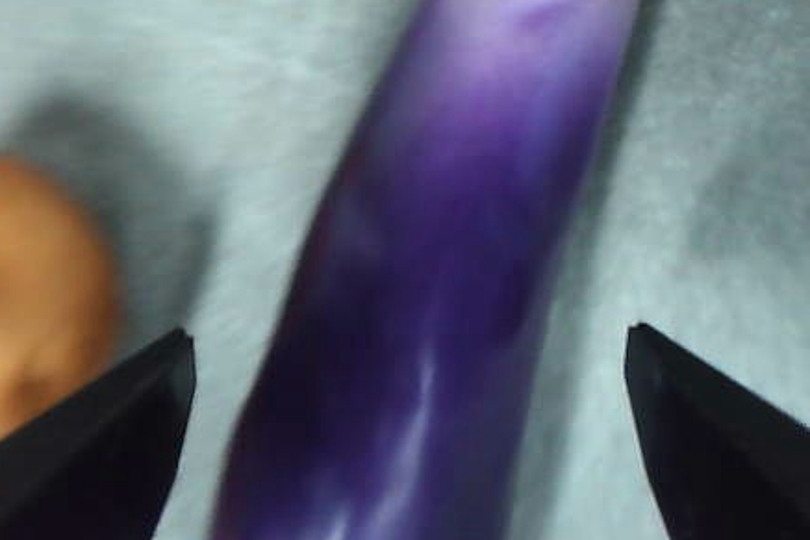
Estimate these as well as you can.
**Question:** left/right distance from the fingertips to the eggplant seen at (451,249)
Report lengths in millimeters. No need to be exact. Answer in JSON. Use signs: + is right.
**Answer:** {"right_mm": 4}

**Question:** by how far is the eggplant seen at (451,249) above or below the gripper axis in the wrist cam image
Report lengths in millimeters. No need to be exact. Answer in JSON. Count down as positive.
**Answer:** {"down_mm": -21}

